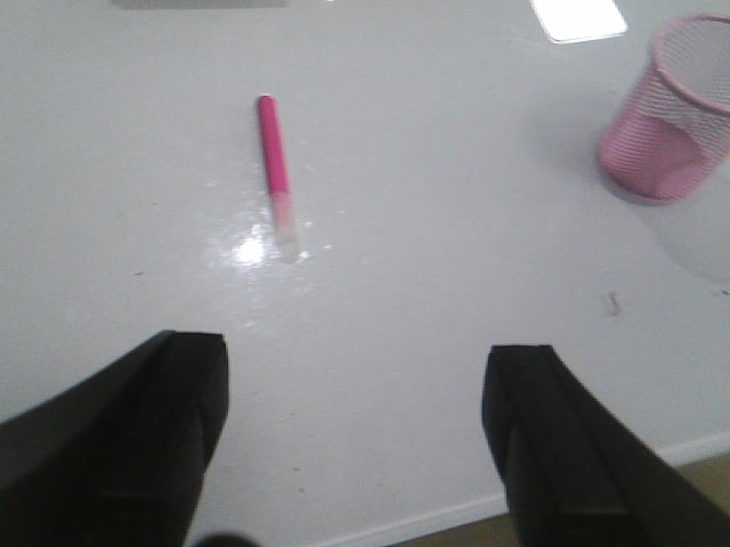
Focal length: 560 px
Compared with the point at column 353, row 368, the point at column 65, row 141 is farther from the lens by 9.0 centimetres.
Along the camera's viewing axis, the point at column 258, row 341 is 35.7 centimetres out.
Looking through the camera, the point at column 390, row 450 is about 32.3 centimetres away.
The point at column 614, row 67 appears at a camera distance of 48.0 centimetres.
